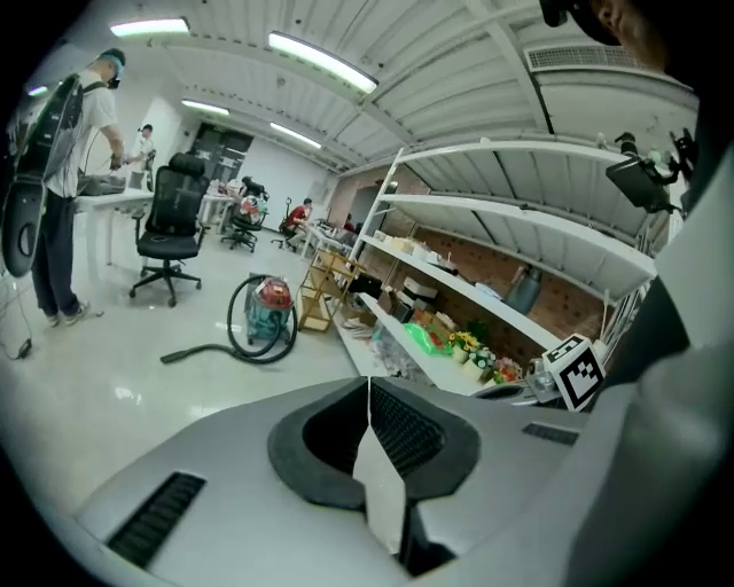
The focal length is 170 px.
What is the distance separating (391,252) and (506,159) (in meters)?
1.022

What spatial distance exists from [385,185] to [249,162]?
17.628 ft

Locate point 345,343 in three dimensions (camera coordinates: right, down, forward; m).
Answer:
(-0.202, 0.453, 1.504)

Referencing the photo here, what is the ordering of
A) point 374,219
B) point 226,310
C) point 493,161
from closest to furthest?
point 493,161 → point 226,310 → point 374,219

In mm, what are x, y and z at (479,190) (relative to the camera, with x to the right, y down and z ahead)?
(1019, -933, 1298)

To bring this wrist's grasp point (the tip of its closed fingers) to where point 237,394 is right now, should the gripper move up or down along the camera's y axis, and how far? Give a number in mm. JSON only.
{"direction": "down", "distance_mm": 540}

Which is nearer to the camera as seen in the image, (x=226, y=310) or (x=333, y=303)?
(x=226, y=310)

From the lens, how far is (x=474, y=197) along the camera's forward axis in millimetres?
1397

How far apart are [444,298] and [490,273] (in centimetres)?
47.1

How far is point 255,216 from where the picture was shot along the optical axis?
2686 mm

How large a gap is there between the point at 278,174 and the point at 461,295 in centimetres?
608.0

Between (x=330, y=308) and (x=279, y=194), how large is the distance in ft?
16.531

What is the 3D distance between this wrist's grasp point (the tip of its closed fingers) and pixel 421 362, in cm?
86.8

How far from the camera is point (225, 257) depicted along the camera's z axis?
2151 millimetres

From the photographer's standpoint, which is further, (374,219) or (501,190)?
(374,219)

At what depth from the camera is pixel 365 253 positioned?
2.847m

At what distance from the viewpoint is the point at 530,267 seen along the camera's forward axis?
2.061 feet

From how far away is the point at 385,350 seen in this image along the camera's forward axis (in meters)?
1.466

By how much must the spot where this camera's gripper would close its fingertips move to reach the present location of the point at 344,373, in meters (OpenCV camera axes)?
(-0.208, 0.622, 1.259)

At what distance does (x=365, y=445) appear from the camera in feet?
2.810

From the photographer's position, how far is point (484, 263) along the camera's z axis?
130.6 cm

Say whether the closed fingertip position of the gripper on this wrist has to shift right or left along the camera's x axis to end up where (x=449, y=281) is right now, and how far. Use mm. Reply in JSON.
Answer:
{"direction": "right", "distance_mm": 406}

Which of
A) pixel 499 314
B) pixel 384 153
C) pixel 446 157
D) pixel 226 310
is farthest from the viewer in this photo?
pixel 384 153

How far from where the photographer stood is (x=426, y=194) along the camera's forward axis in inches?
79.48

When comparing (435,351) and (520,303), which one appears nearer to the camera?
(520,303)

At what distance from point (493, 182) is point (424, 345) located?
1.353 meters

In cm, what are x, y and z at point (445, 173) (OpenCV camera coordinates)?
(70.3, -108.9, 133.1)
